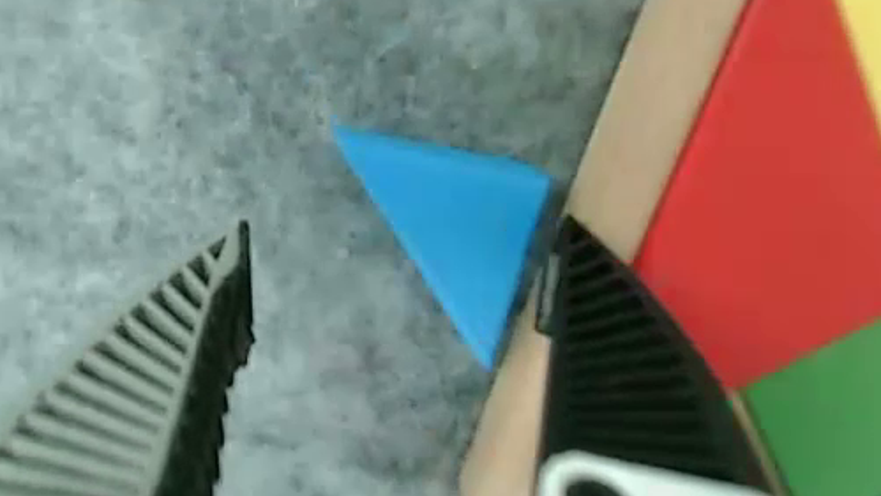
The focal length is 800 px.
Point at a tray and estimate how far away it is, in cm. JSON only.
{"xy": [664, 112], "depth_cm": 11.7}
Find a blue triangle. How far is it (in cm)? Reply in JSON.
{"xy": [451, 217], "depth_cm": 12.1}
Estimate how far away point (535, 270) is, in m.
0.132
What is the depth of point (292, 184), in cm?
12.7
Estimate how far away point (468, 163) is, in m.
0.120
